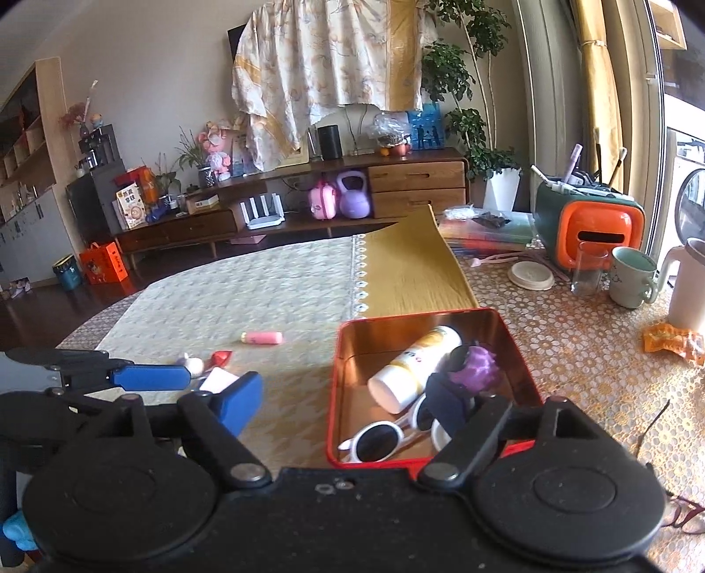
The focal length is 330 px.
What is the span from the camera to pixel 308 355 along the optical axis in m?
0.426

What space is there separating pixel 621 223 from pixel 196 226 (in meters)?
2.151

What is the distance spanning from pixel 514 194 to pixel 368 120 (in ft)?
3.147

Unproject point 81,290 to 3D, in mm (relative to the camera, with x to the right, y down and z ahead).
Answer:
(-2338, -95, 2205)

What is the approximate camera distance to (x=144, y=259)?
7.622ft

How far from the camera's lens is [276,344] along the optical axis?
456mm

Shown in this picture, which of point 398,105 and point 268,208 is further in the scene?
point 268,208

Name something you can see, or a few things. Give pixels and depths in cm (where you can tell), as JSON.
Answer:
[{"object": "white jug", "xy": [688, 291]}, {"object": "red tin", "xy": [348, 353]}, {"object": "glass", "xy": [586, 269]}, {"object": "pink tube", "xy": [263, 337], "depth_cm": 45.3}, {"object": "table", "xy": [573, 353], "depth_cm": 34.3}, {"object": "round lid", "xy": [531, 276], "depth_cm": 48.9}]

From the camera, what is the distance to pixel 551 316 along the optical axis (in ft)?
1.338

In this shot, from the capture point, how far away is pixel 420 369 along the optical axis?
0.312 meters

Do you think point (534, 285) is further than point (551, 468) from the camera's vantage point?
Yes

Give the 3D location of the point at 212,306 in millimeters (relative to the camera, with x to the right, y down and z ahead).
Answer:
(-250, 11, 577)

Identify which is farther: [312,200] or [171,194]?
[171,194]

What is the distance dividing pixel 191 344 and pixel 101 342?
0.845 feet

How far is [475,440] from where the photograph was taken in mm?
66

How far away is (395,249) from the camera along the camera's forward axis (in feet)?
2.142

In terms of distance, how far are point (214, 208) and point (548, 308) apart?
194.7cm

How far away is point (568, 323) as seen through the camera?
38.9 cm
